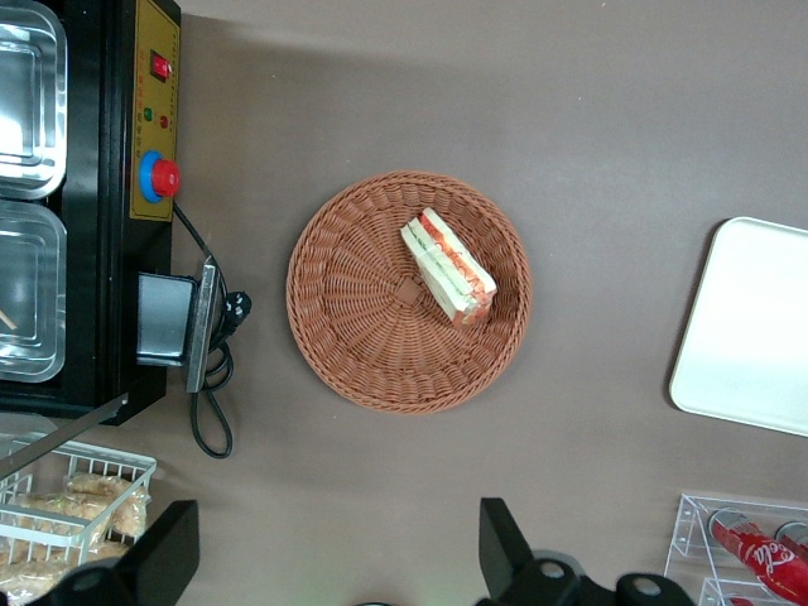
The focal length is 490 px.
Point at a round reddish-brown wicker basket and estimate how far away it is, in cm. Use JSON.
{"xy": [342, 304], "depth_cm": 62.1}
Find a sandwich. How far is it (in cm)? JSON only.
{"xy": [448, 268], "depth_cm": 53.4}
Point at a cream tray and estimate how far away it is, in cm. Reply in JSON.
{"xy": [758, 328], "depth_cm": 64.2}
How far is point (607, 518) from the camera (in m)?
0.680
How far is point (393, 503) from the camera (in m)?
0.676
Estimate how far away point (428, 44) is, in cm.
59.5
